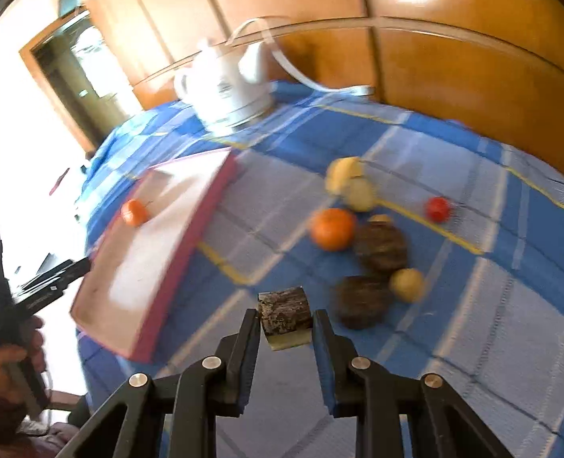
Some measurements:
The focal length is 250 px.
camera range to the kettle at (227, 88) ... 37.0 cm
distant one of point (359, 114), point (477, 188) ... Point (359, 114)
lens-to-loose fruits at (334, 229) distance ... 20.3 cm
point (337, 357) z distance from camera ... 7.8 cm
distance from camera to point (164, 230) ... 30.9 cm
